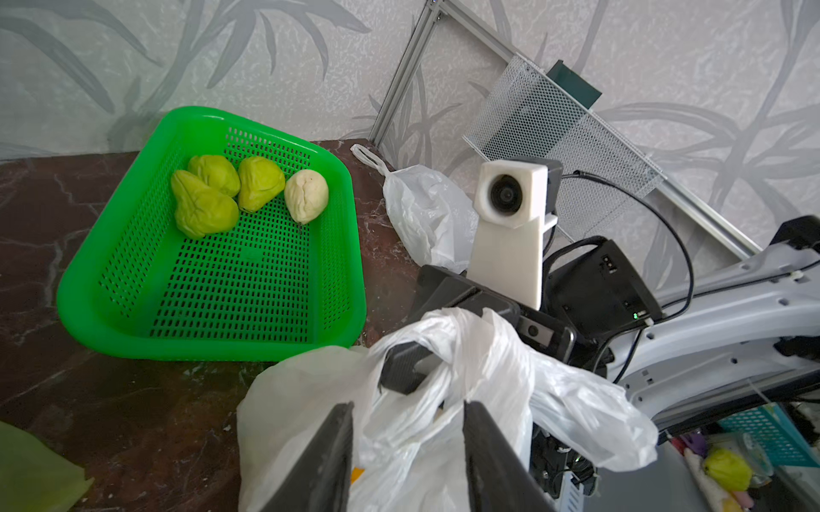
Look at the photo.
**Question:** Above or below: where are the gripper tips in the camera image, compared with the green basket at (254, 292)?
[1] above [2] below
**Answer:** 2

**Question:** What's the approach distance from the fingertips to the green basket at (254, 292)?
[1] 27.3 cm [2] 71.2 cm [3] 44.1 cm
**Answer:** 1

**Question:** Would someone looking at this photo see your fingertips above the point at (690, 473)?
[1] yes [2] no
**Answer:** 1

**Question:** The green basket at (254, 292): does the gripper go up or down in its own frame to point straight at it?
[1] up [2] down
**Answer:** 2

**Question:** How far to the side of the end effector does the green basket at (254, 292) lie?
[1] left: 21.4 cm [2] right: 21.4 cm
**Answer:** 1

